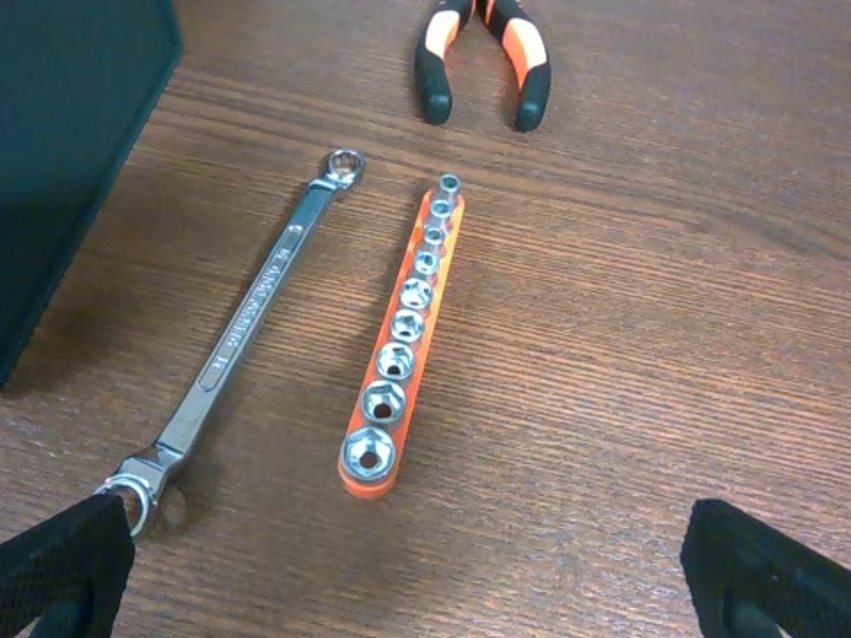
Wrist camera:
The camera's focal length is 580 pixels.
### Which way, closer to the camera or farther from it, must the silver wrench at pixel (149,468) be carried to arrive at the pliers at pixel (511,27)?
Farther.

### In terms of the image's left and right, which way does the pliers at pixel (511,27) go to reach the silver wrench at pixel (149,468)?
Left.

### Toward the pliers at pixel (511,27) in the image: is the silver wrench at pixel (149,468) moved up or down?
Up.

